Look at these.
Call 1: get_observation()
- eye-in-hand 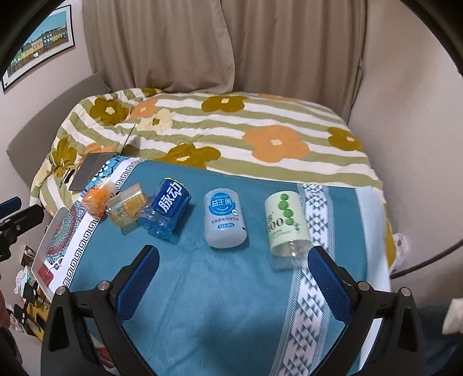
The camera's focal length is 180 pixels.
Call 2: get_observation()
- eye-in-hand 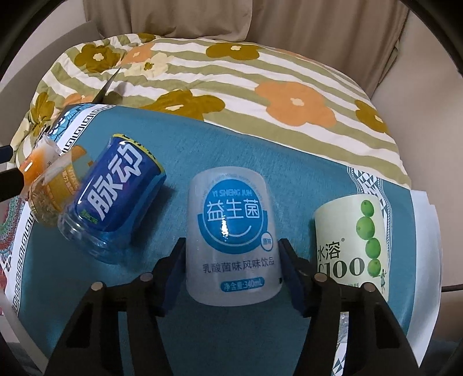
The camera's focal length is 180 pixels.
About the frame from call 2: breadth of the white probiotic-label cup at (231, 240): 5.1 cm.
